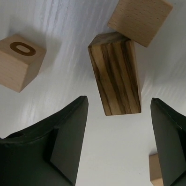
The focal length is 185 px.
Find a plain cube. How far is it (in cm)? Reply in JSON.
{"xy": [140, 13], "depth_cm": 10.9}
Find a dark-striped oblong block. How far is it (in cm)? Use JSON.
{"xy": [114, 74], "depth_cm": 12.9}
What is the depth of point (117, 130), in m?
0.192
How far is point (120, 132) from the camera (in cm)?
19.4
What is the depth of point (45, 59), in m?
0.161
